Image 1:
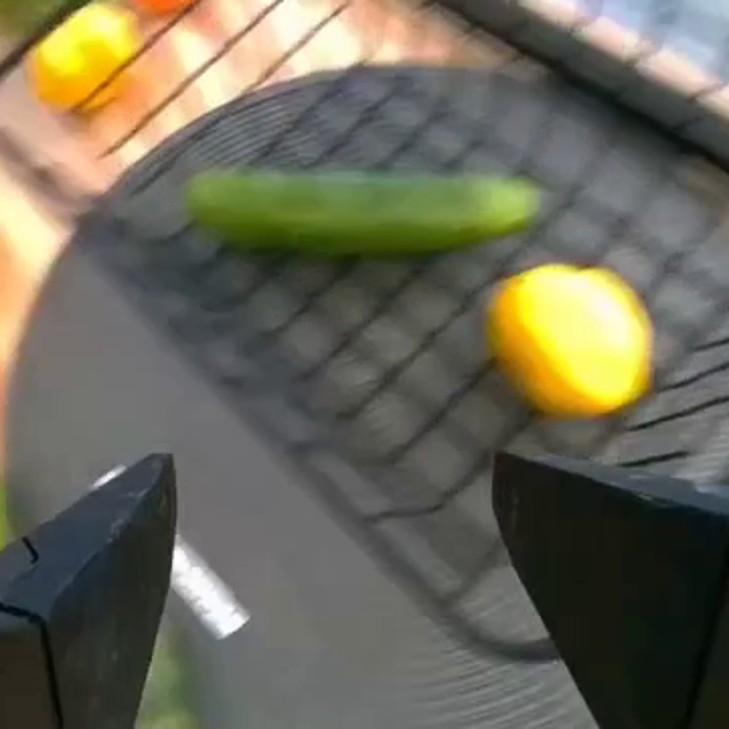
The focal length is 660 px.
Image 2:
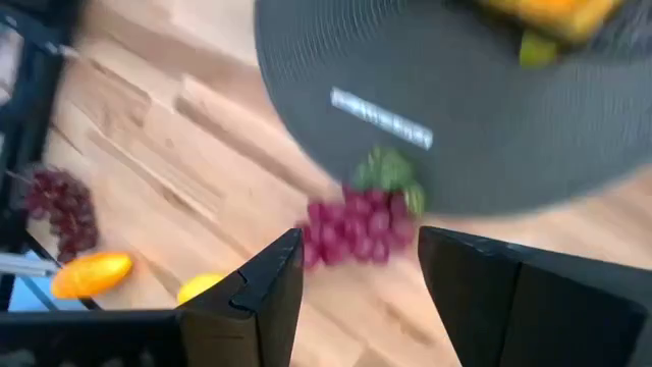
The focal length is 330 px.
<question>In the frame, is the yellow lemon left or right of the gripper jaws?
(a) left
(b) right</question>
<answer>(a)</answer>
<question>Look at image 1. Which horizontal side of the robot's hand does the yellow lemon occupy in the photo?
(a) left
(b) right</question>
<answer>(b)</answer>
